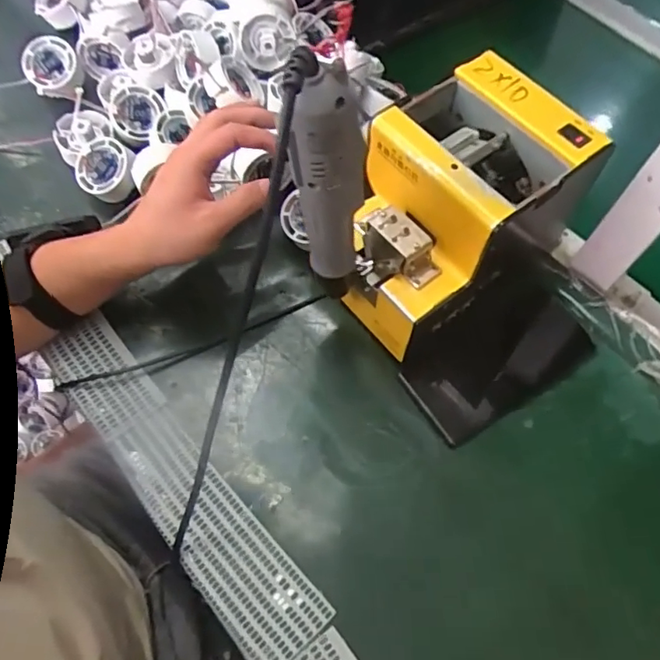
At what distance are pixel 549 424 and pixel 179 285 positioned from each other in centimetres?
33.2

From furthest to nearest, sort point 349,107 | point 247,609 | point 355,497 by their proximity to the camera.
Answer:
point 355,497 > point 247,609 > point 349,107

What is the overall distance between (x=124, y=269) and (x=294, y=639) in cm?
28.9

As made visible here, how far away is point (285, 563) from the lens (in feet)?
1.324

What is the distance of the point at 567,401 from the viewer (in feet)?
1.533

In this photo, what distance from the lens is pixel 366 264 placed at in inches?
17.20

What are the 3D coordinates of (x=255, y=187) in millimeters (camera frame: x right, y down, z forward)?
(-56, -107, 428)

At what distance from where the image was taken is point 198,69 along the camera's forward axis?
0.556 meters

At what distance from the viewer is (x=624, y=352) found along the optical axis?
19.09 inches

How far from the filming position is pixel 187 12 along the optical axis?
0.621 m

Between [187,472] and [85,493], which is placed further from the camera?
[85,493]

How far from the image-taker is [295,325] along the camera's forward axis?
0.496 meters

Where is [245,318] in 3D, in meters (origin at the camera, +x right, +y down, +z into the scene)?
(-0.074, -0.010, 0.499)

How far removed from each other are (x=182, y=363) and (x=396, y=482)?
0.198 meters

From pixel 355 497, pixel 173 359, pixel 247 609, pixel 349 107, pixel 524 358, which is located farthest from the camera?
pixel 524 358

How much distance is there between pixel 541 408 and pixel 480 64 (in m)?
0.274

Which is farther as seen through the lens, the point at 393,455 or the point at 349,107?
the point at 393,455

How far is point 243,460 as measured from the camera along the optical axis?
0.433m

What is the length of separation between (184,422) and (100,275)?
129mm

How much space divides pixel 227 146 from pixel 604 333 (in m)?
0.350

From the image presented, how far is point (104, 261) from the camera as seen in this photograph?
16.70 inches

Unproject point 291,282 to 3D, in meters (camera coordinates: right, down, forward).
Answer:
(-0.034, -0.043, 0.508)
